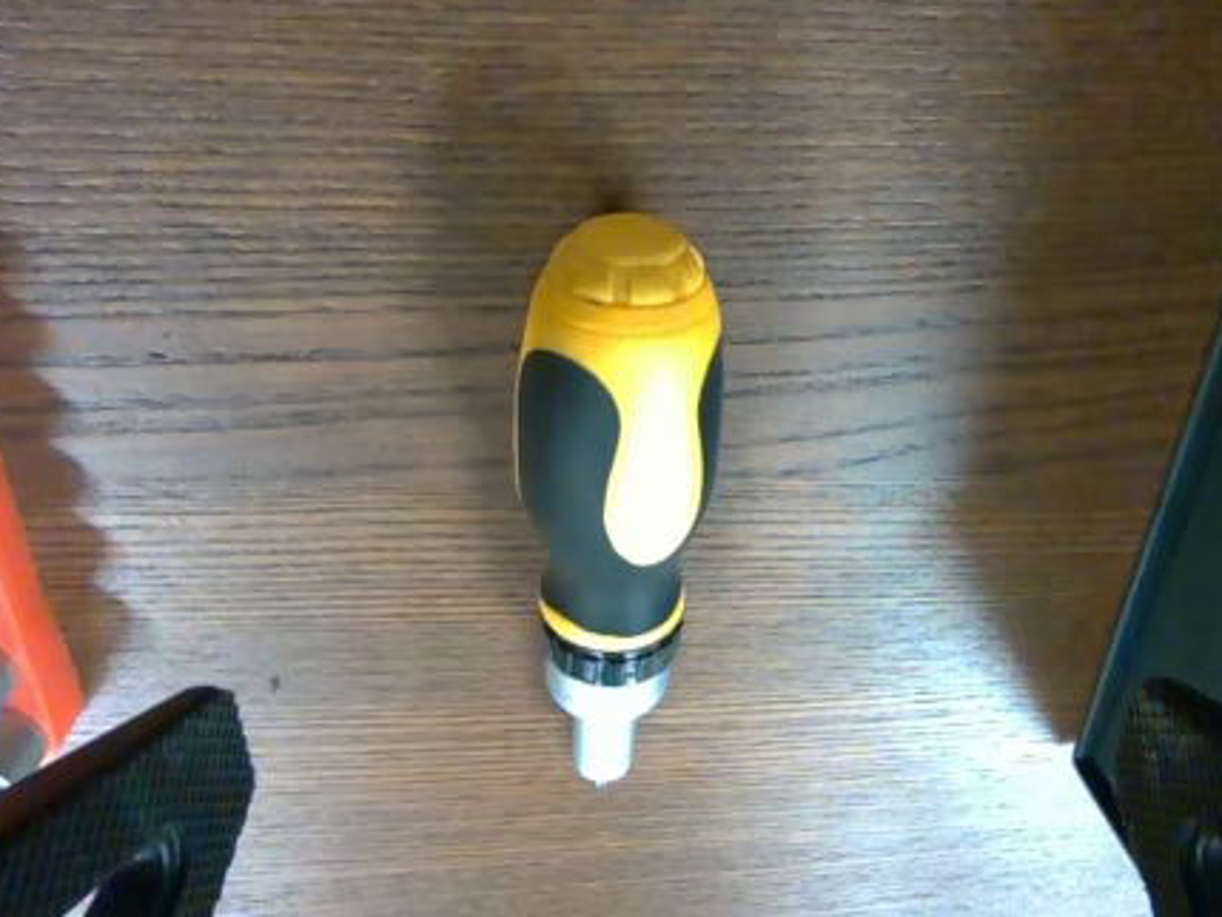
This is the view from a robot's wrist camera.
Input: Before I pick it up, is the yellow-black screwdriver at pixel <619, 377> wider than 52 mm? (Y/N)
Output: N
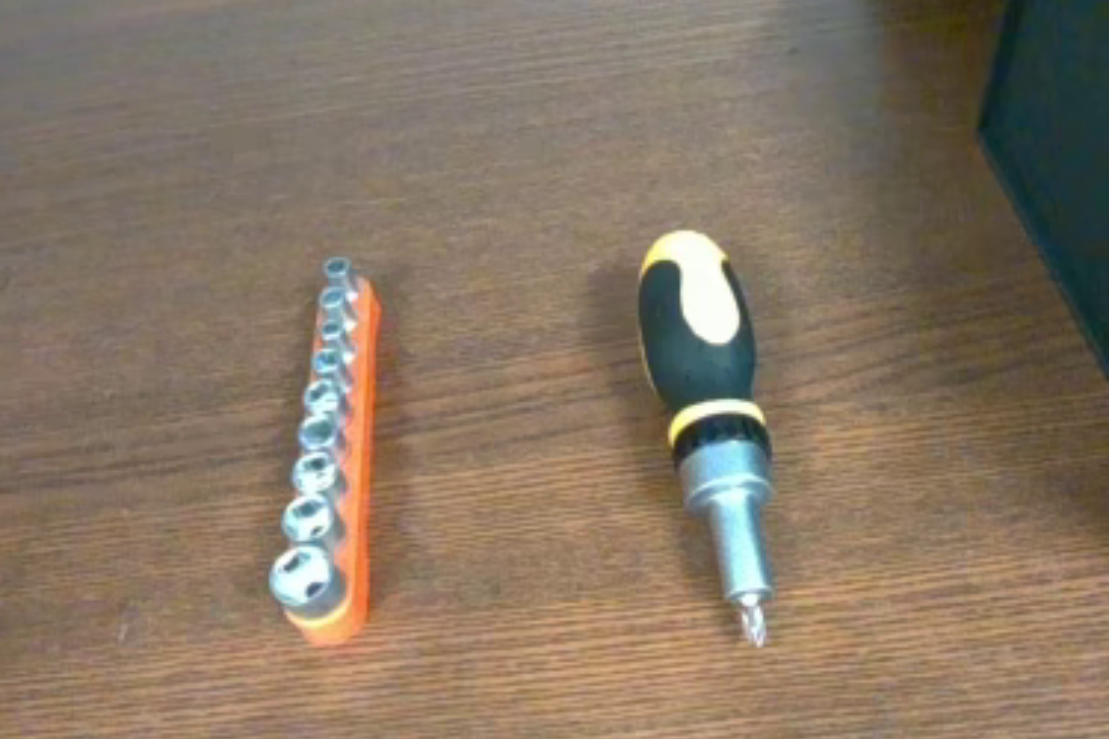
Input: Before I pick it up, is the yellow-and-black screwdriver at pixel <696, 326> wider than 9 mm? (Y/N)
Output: Y
